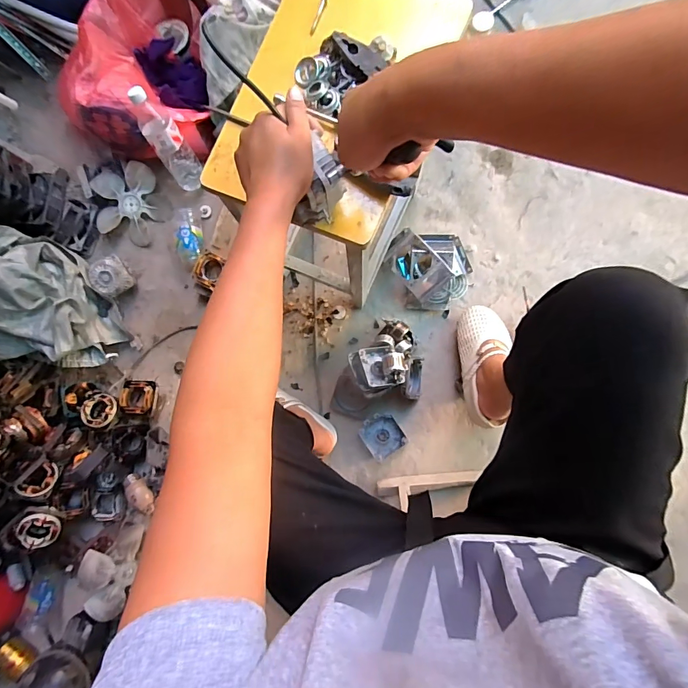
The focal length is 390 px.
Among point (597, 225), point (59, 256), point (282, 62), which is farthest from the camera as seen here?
point (597, 225)

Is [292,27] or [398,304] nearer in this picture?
[292,27]

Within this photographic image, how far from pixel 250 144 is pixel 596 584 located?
1.355ft

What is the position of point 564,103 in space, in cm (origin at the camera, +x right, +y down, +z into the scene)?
(9.6, -10.5, 18.3)

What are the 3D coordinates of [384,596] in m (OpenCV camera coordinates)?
(0.024, 0.155, 0.243)

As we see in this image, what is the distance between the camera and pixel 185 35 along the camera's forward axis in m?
0.861

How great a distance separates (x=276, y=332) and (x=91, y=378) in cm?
81.6

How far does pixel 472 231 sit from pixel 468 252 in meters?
0.047

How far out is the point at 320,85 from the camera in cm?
48.5

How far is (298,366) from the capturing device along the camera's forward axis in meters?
0.912

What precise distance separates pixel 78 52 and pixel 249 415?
3.405 feet

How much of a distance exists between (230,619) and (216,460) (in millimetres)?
94

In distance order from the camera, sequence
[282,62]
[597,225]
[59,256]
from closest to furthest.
[282,62] → [59,256] → [597,225]

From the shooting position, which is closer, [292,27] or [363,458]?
[292,27]

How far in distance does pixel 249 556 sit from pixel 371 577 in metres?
0.080

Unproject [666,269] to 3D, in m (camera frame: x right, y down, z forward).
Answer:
(0.668, -0.154, 0.887)

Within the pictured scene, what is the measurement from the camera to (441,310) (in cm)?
90.7

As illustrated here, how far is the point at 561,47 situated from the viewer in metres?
0.179

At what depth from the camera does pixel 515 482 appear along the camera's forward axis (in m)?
0.458

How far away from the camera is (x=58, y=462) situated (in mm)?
832

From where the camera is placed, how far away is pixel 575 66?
0.576 ft

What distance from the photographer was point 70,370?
36.10 inches

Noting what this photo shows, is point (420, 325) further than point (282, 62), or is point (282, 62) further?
point (420, 325)
